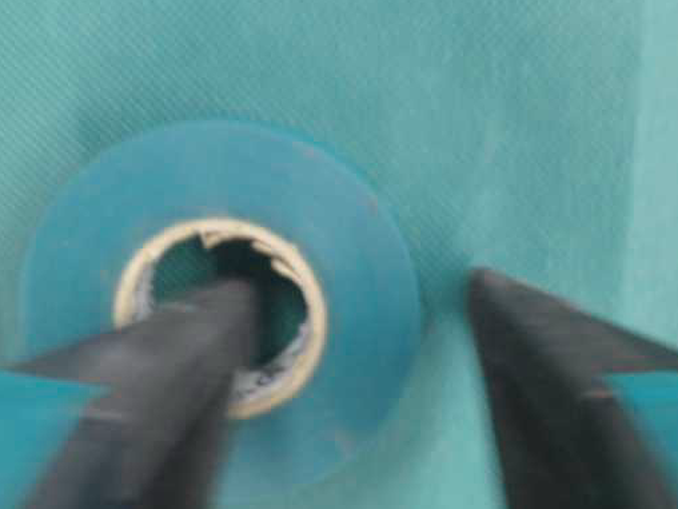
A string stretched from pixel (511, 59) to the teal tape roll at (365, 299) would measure 5.3 cm.
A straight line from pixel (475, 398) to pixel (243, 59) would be 8.2 cm long.
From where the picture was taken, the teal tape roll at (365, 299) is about 15.1 cm away.
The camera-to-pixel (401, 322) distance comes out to 15.2 cm.
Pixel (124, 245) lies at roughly 14.9 cm from the camera.
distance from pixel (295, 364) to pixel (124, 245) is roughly 3.7 cm
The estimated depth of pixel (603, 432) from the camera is 9.8 cm.
